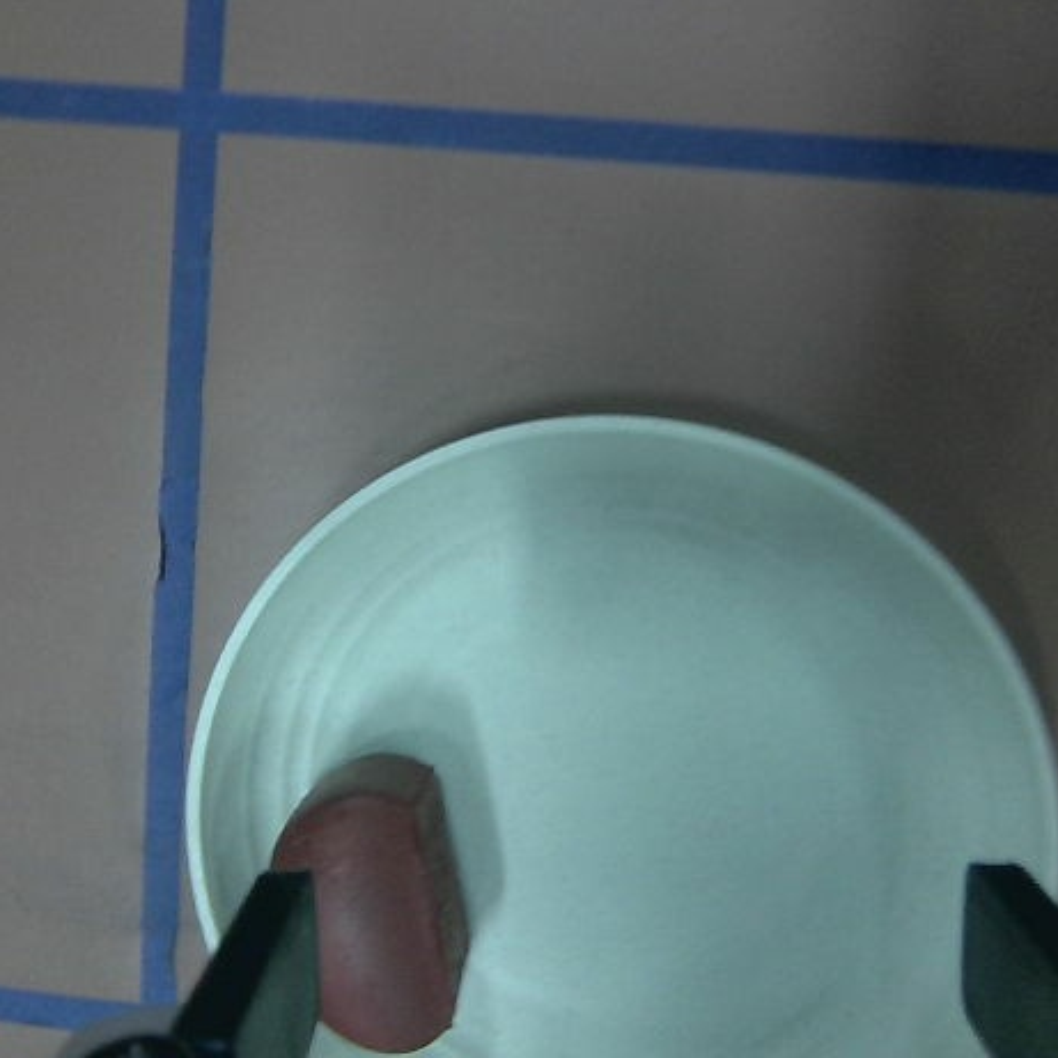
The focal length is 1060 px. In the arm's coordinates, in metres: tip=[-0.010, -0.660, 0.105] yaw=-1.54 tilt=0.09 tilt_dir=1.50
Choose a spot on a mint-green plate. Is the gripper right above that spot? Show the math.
Mint-green plate: pixel (724, 724)
Spot straight below the gripper: (639, 704)
Offset right in the image ≈ 0.021 m
Offset up in the image ≈ -0.005 m
Image right, in the arm's axes = (cos(yaw), sin(yaw)) = (cos(-1.54), sin(-1.54)) = (0.031, -1.000)
Image up, in the arm's axes = (-sin(yaw), cos(yaw)) = (1.000, 0.031)
Move = offset right × image right + offset up × image up = 0.021 × (0.031, -1.000) + (-0.005) × (1.000, 0.031) = (-0.004, -0.021) m
Target = tip + move = (-0.010, -0.660) + (-0.004, -0.021) = (-0.014, -0.681) m
Distance to move = √((-0.004)² + (-0.021)²) = 0.021 m
Lined up (within 0.02 m)? 0.021 ≥ 0.02, so no
